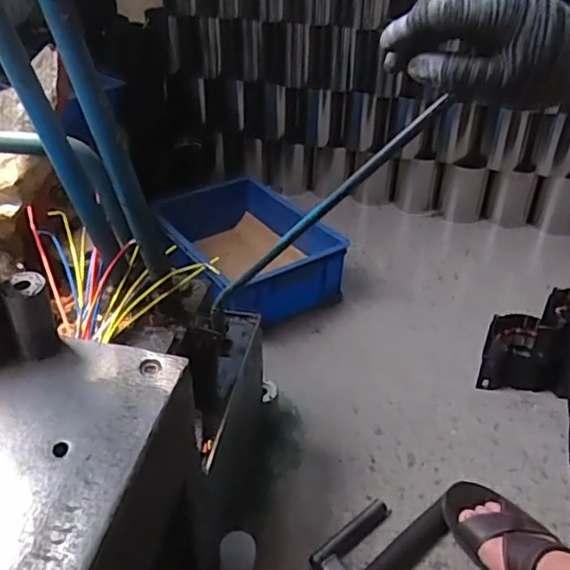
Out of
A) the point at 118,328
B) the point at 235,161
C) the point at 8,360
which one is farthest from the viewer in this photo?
the point at 235,161

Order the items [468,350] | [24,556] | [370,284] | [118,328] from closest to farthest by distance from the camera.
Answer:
[24,556], [118,328], [468,350], [370,284]

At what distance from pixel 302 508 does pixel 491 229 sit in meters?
0.963

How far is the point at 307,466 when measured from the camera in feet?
3.171

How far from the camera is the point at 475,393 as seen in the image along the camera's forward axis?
110.1 cm

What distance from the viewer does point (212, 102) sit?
161.6cm

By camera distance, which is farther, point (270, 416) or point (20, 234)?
point (270, 416)

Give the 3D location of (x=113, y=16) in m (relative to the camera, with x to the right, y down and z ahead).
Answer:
(-0.423, -0.663, 1.424)

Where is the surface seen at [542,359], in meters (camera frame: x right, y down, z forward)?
(0.439, 0.126, 1.047)

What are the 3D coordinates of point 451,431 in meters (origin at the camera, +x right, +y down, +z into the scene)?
(0.280, 0.246, 1.037)

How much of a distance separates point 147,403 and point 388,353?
76.1cm

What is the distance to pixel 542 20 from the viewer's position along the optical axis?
0.390m

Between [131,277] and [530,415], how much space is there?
0.743m

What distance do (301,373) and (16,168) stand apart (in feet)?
2.016

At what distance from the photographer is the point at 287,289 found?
1.207m

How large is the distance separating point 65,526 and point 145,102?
1.366 meters

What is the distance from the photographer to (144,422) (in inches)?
18.70

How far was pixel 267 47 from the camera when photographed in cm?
147.9

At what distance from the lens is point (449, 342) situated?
1.225 metres

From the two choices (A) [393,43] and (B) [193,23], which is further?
(B) [193,23]

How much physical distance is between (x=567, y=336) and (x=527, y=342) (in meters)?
0.165

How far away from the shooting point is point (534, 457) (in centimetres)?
100.1
